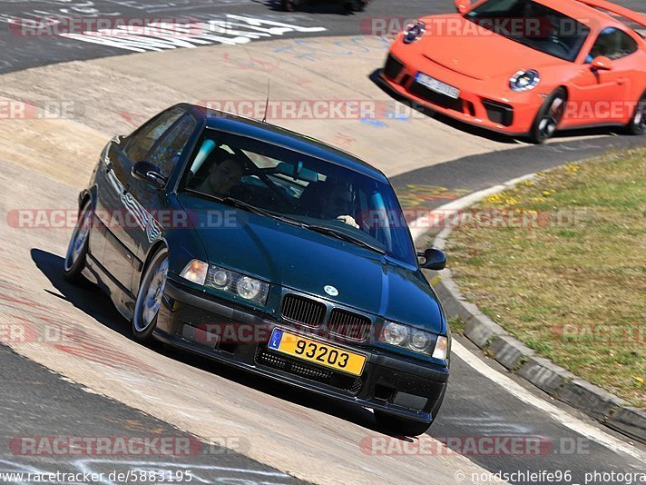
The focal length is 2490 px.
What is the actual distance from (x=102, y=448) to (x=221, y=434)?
4.12 feet

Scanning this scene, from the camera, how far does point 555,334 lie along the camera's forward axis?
19274 millimetres

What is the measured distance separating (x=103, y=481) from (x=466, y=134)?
25.2 meters

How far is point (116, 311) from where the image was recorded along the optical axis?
1695cm

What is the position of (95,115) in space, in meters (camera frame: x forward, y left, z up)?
(29.13, 2.66, 1.48)

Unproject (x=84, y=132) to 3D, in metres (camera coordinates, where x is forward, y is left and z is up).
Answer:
(27.82, 2.66, 1.23)

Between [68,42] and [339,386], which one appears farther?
[68,42]

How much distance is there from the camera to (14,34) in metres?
35.5

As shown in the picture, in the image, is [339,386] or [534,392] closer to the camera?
[339,386]

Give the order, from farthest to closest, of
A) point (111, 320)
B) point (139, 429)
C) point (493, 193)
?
point (493, 193), point (111, 320), point (139, 429)

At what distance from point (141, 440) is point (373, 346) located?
10.8ft

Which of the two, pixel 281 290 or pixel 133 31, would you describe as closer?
pixel 281 290

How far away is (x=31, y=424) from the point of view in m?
10.4

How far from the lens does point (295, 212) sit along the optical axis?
15585 millimetres

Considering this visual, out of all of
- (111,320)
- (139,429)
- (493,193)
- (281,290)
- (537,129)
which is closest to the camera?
(139,429)

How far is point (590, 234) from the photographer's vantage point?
25.6 metres

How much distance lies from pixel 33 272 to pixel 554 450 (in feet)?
14.5

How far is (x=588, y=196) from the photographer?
28921 millimetres

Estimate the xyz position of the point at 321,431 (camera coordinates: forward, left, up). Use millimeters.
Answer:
(13063, 7, -992)

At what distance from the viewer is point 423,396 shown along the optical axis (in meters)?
14.0

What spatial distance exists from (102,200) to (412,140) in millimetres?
15876

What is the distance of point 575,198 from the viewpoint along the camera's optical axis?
28.7m

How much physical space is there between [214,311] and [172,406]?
5.78 feet
